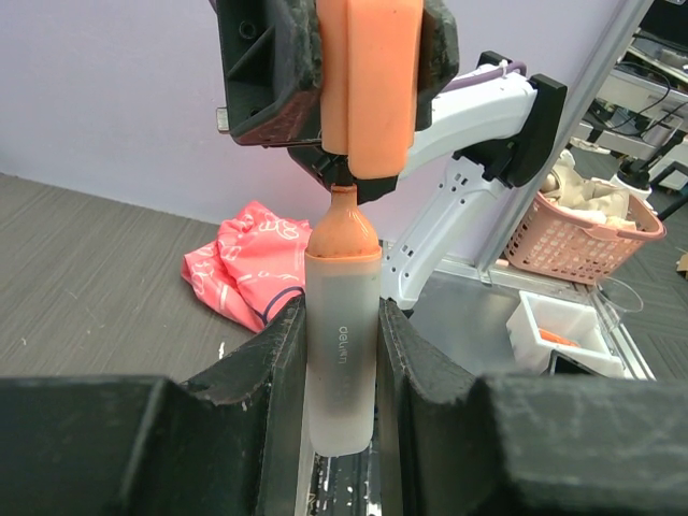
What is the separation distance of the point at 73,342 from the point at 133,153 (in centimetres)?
38.5

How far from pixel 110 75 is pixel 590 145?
1.145m

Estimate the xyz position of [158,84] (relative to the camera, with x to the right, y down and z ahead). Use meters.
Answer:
(-0.311, -0.293, 0.699)

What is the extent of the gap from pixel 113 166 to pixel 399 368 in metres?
0.870

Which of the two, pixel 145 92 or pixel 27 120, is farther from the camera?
pixel 27 120

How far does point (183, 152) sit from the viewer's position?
774 millimetres

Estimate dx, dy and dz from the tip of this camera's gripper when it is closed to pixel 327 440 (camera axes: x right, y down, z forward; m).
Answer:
(-0.004, 0.047, -0.001)

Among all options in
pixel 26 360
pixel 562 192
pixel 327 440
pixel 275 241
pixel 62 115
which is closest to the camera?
pixel 327 440

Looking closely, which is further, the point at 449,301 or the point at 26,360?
the point at 449,301

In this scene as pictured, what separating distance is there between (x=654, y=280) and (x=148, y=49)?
305.4cm

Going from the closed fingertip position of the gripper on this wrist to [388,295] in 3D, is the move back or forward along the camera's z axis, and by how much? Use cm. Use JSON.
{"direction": "forward", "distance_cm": 37.1}

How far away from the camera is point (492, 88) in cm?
38.0

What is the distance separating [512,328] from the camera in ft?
2.450

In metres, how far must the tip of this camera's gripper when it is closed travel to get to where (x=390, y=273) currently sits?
0.378

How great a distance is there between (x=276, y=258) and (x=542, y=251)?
0.555 metres

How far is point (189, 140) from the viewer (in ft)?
2.487

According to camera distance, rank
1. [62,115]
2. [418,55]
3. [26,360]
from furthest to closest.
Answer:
[62,115] → [26,360] → [418,55]

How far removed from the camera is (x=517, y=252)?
90.2cm

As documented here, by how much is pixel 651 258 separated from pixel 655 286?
14.99 inches

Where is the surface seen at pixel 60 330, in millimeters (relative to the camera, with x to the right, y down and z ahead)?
(-381, 95, 561)

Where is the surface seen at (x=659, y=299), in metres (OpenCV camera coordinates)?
(1.878, 0.236, 2.483)

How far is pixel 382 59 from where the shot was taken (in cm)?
9.0

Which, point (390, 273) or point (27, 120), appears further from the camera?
point (27, 120)

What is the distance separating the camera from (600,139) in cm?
83.7

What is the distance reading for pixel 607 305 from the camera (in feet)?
2.909

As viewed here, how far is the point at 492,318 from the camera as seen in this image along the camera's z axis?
2.569 feet

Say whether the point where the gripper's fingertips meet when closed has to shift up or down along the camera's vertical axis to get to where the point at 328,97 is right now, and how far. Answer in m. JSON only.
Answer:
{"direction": "up", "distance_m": 0.055}
